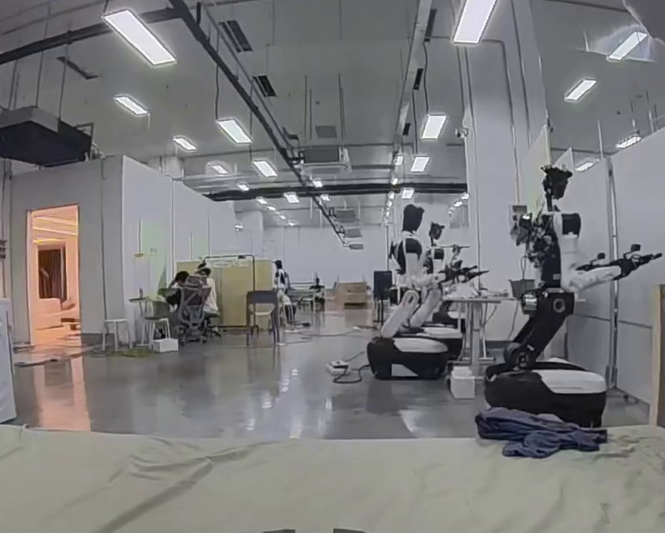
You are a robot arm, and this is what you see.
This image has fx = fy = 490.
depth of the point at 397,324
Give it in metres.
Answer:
4.33 metres or so.
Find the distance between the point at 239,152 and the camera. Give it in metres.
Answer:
Estimated at 8.34 metres.
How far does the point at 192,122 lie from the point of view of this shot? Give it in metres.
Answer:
It's about 7.95 metres away.
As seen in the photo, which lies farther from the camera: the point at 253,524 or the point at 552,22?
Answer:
Probably the point at 552,22.
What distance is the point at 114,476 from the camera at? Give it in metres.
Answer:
0.85 metres, roughly.
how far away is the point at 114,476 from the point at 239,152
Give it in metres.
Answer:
roughly 7.97 metres
